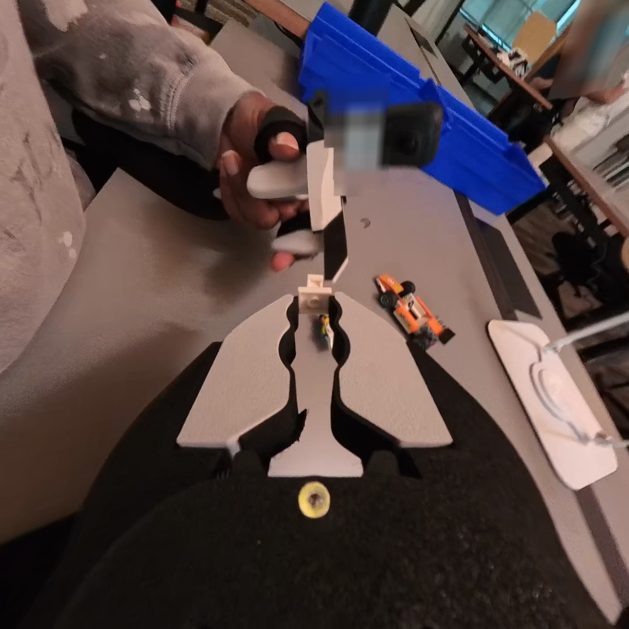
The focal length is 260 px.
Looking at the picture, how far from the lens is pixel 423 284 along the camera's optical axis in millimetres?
387

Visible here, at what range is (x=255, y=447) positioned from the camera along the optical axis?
67 millimetres

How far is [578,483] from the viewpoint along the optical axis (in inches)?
12.65

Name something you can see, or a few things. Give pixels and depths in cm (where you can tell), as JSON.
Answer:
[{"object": "blue bin", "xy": [466, 143], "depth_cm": 52.9}, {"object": "orange lego race car", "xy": [410, 311], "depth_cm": 33.8}, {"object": "grey table", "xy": [142, 272], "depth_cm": 22.0}, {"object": "small minifigure", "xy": [323, 328]}, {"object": "cable", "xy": [539, 387]}]

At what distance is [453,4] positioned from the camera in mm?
4142

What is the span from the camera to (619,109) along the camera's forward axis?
2.359 m

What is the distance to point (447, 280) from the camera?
42.1 cm

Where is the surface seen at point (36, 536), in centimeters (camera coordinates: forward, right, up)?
(12.5, -13.1, -10.5)

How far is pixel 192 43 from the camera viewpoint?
21.5 cm

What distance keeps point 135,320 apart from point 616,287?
6.663 feet

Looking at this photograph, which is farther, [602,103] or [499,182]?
[602,103]

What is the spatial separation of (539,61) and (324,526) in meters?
4.427

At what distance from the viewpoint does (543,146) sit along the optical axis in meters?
2.556

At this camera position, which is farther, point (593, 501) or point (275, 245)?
point (593, 501)

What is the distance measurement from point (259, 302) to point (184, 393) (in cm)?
18.4

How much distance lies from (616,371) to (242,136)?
131.28 inches

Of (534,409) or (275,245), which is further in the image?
(534,409)

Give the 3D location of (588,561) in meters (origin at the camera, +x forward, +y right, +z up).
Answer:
(0.276, 0.286, -0.258)
